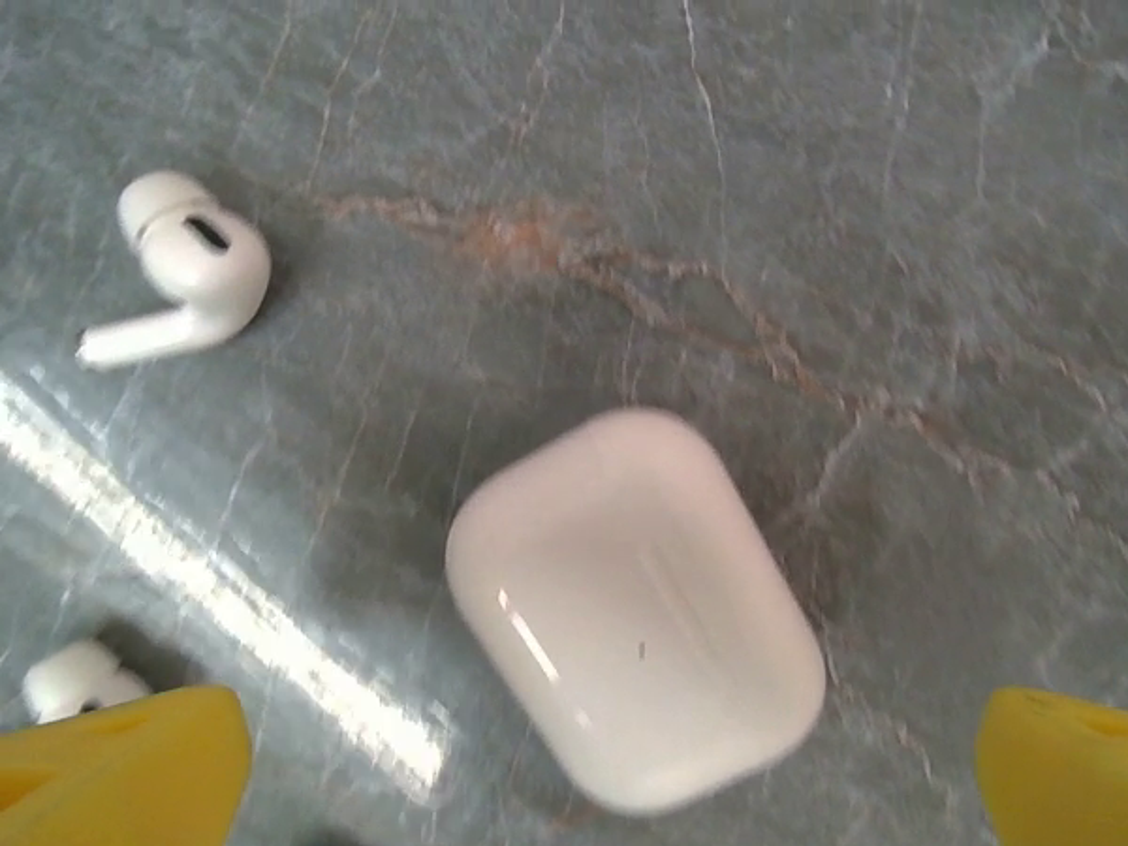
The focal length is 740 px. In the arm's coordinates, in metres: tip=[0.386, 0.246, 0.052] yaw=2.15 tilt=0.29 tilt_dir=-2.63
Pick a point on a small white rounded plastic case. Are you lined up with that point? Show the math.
Small white rounded plastic case: at (636, 613)
Spot straight below the gripper: (610, 675)
Gap right in the picture ≈ 0.004 m
Gap up in the picture ≈ 0.009 m
Picture right, in the arm's axes = (cos(yaw), sin(yaw)) = (cos(2.15), sin(2.15)) = (-0.547, 0.837)
Picture up, in the arm's axes = (-sin(yaw), cos(yaw)) = (-0.837, -0.547)
Move = gap right × picture right + gap up × picture up = 0.004 × (-0.547, 0.837) + 0.009 × (-0.837, -0.547) = (-0.010, -0.002) m
New position = tip + move = (0.386, 0.246) + (-0.010, -0.002) = (0.376, 0.244) m
Distance to move = √((-0.010)² + (-0.002)²) = 0.010 m
Lined up (within 0.02 m)? 0.010 < 0.02, so yes
